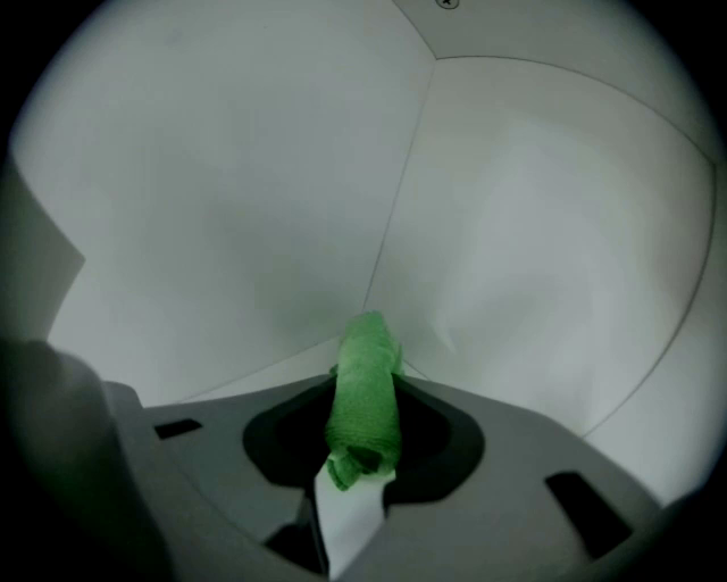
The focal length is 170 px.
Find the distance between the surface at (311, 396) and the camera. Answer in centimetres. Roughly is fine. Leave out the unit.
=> 7
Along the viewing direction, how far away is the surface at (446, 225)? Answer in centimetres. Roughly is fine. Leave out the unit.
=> 12
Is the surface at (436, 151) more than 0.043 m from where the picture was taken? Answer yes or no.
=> Yes.
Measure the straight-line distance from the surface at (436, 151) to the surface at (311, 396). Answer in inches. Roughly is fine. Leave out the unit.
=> 7
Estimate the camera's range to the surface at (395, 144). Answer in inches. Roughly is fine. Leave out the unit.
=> 4
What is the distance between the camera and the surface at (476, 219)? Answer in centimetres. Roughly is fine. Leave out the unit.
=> 11
